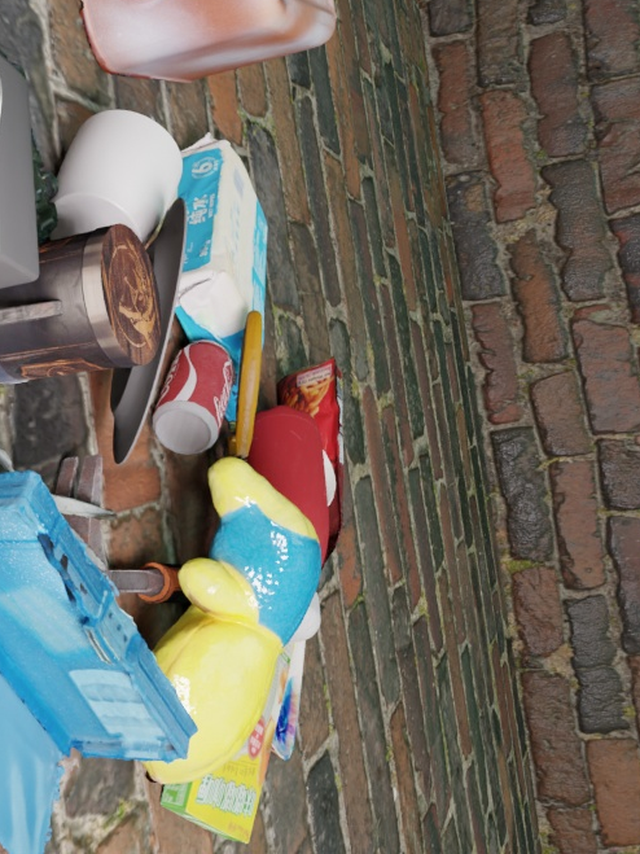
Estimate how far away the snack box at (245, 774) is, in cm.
93.4
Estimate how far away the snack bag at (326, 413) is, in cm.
121.7
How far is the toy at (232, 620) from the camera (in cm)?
80.9
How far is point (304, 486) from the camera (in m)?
0.970
